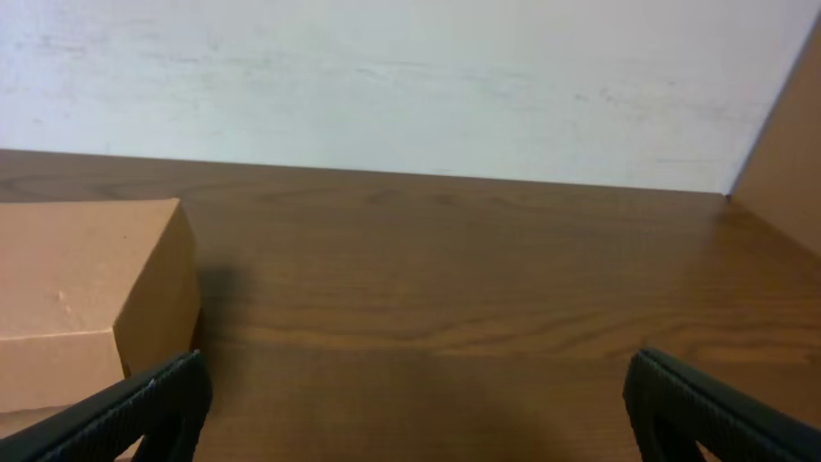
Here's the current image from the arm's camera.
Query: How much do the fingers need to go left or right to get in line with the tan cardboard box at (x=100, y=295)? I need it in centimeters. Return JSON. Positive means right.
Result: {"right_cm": -14.9}
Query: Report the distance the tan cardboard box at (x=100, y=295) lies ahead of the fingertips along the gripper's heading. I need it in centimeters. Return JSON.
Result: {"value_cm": 9.6}
